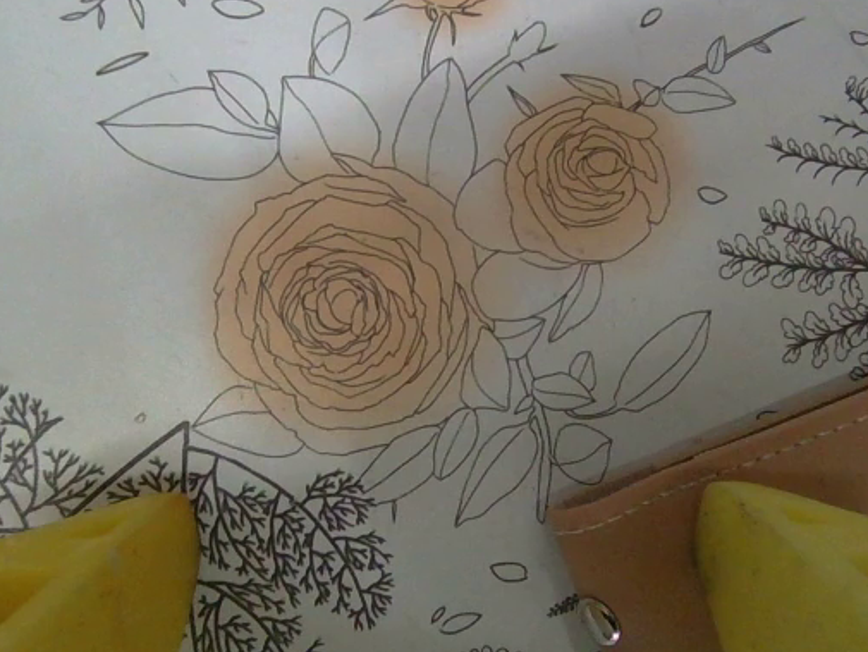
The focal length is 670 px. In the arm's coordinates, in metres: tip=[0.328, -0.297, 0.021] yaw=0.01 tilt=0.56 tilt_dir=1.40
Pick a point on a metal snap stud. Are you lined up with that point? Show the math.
Metal snap stud: pixel (599, 620)
Spot straight below the gripper: (444, 513)
Gap right in the image ~ 0.022 m
Gap up in the image ~ -0.015 m
Image right, in the arm's axes = (cos(yaw), sin(yaw)) = (cos(0.01), sin(0.01)) = (1.000, 0.010)
Image up, in the arm's axes = (-sin(yaw), cos(yaw)) = (-0.010, 1.000)
Move = gap right * image right + gap up * image up = 0.022 * (1.000, 0.010) + (-0.015) * (-0.010, 1.000) = (0.022, -0.015) m
New position = tip + move = (0.328, -0.297) + (0.022, -0.015) = (0.350, -0.312) m
Length of the move = sqrt(0.022**2 + (-0.015)**2) = 0.027 m
Lined up (within 0.02 m)? 0.027 >= 0.02, so no
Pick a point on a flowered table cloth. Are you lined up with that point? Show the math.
Flowered table cloth: pixel (351, 207)
Spot straight below the gripper: (444, 513)
Gap right in the image ~ -0.014 m
Gap up in the image ~ 0.045 m
Image right, in the arm's axes = (cos(yaw), sin(yaw)) = (cos(0.01), sin(0.01)) = (1.000, 0.010)
Image up, in the arm's axes = (-sin(yaw), cos(yaw)) = (-0.010, 1.000)
Move = gap right * image right + gap up * image up = -0.014 * (1.000, 0.010) + 0.045 * (-0.010, 1.000) = (-0.014, 0.045) m
New position = tip + move = (0.328, -0.297) + (-0.014, 0.045) = (0.314, -0.252) m
Length of the move = sqrt((-0.014)**2 + 0.045**2) = 0.047 m
Lined up (within 0.02 m)? 0.047 >= 0.02, so no
